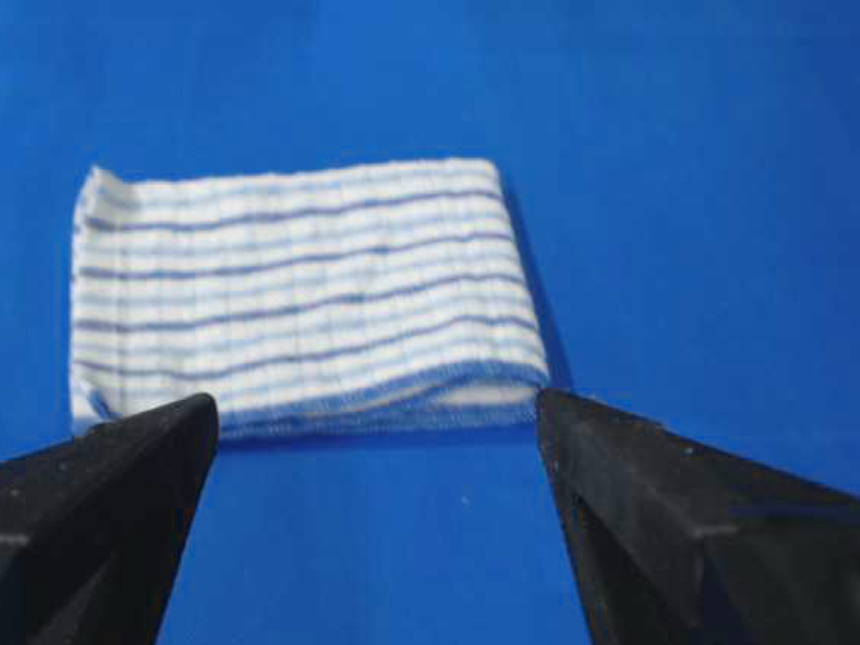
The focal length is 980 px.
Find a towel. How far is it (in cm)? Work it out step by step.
Location: (377, 414)
Opposite edges: (69, 305), (532, 294)
Size in the image = sqrt((532 - 69)^2 + (305 - 294)^2) = 463 px
True size: about 17.7 cm
Depth = focal length * true size / size in the image = 980 * 17.7 / 463 = 37.5 cm
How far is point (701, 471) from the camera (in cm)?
10.5
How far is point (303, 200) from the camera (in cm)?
41.7
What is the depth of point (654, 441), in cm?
11.8
